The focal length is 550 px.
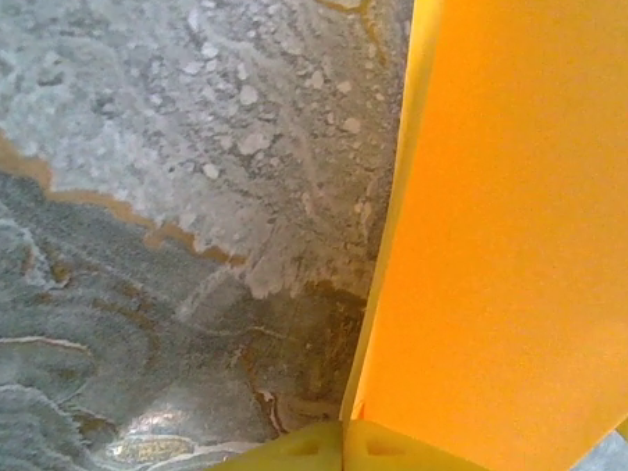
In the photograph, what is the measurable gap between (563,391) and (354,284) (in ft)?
0.193

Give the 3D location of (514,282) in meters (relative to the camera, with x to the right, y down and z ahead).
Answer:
(0.045, 0.011, 0.120)

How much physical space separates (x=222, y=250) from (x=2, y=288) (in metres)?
0.033

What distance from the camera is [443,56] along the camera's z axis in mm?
107

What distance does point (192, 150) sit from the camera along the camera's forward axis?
84 mm

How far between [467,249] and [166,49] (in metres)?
0.073

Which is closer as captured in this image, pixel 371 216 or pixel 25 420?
pixel 25 420

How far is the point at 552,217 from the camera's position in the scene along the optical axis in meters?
0.117

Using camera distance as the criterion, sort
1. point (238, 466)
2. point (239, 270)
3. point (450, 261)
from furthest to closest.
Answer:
point (450, 261)
point (239, 270)
point (238, 466)

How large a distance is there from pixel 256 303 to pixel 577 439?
91 mm

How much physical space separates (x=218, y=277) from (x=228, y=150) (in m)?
0.022

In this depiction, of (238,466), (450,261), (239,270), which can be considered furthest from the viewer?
(450,261)

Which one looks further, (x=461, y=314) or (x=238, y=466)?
(x=461, y=314)

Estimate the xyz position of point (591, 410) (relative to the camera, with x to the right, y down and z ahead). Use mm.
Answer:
(69, 43, 131)

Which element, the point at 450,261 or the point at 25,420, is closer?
the point at 25,420

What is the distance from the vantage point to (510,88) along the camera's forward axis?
0.109 meters

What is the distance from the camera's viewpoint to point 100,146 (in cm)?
7.5

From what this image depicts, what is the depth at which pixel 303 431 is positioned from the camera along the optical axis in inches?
3.27

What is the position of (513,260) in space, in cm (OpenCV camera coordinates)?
(4.4, 0.6, 11.9)

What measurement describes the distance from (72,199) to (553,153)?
3.63 inches

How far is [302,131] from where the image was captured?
0.097 m

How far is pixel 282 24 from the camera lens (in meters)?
0.089

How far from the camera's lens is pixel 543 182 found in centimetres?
11.5
